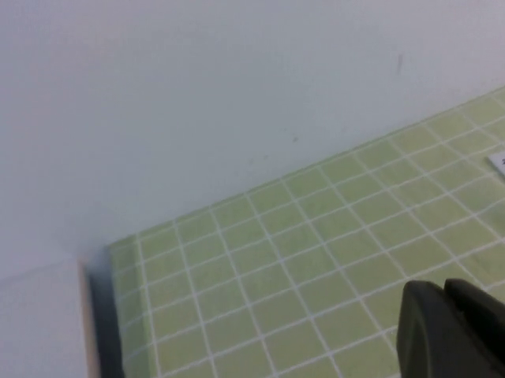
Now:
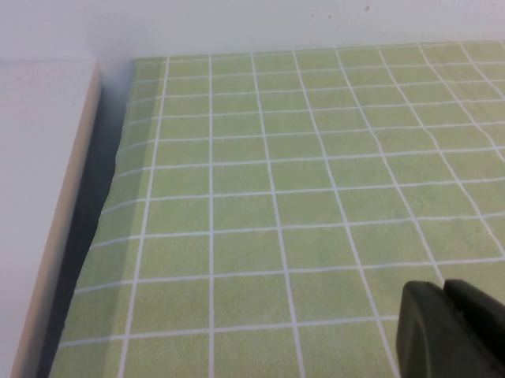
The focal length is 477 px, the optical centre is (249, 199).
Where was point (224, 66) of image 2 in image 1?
[189, 228]
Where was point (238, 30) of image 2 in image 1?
[192, 192]
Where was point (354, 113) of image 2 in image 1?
[316, 251]
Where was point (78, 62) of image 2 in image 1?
[58, 265]
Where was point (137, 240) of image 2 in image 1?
out of view
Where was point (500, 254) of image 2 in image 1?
out of view
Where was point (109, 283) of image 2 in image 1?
out of view
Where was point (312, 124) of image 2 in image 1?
[282, 276]
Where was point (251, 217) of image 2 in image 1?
out of view
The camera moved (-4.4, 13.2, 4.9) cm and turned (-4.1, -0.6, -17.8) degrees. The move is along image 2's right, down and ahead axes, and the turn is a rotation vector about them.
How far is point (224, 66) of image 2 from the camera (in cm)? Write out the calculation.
Same point in image 1: (189, 228)
Lens distortion: small
Corrected for the turn = (189, 228) rotated by (4.1, 0.6, 17.8) degrees = (193, 175)
Parallax in y = 175 - 66 = 109 px
Pixels from centre = 175 - 199 = -24 px
Depth = (focal length × move down - pixels from centre × move ahead) / parallax = (477 × 13.2 - (-24) × 4.9) / 109 = (6296.4 - (-117.6)) / 109 = 6414 / 109 = 58.8 cm
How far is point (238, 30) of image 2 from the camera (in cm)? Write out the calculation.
Same point in image 1: (192, 192)
Lens distortion: small
Corrected for the turn = (192, 192) rotated by (4.1, 0.6, 17.8) degrees = (207, 142)
Parallax in y = 142 - 30 = 112 px
Pixels from centre = 142 - 199 = -57 px
Depth = (focal length × move down - pixels from centre × move ahead) / parallax = (477 × 13.2 - (-57) × 4.9) / 112 = (6296.4 - (-279.3)) / 112 = 6575.7 / 112 = 58.7 cm
